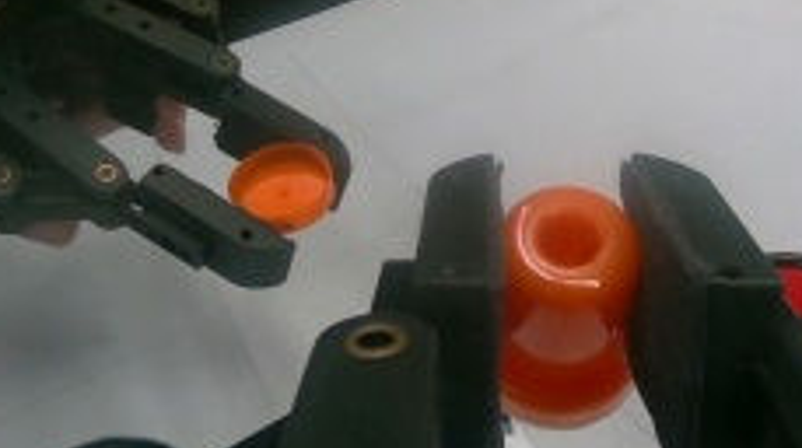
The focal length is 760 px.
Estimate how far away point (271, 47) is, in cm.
48.3
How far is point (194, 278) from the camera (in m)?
0.314
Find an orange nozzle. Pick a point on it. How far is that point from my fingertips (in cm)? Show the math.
Where the fingertips would meet: at (556, 222), depth ≈ 11.2 cm
Orange nozzle: at (281, 190), depth ≈ 19.7 cm
Forward = object depth − fingertip depth = 19.7 − 11.2 = 8.5 cm
Right of the fingertips ≈ -6.4 cm
Down from the fingertips ≈ -0.3 cm
Total distance = √(forward² + right² + down²) = √(8.5² + (-6.4)² + (-0.3)²) = 10.6 cm
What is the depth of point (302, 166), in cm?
20.1
